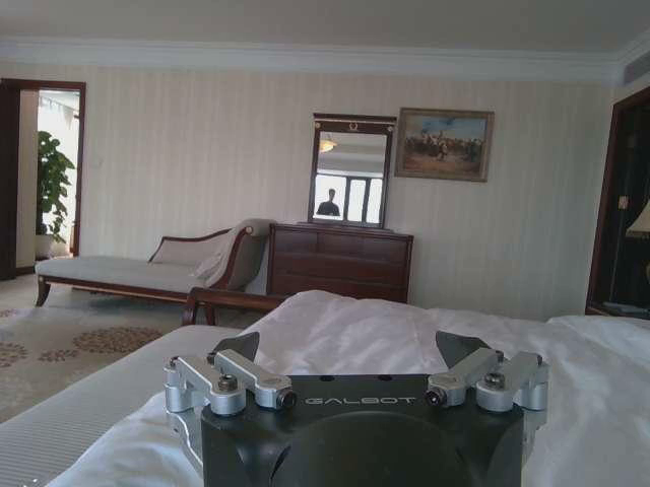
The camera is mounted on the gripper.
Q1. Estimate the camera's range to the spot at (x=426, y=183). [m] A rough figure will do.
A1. around 3.5 metres

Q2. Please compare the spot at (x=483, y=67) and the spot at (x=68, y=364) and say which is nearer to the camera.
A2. the spot at (x=68, y=364)

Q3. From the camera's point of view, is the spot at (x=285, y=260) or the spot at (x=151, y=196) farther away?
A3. the spot at (x=151, y=196)

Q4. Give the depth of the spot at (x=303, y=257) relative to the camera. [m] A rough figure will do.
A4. around 3.2 metres

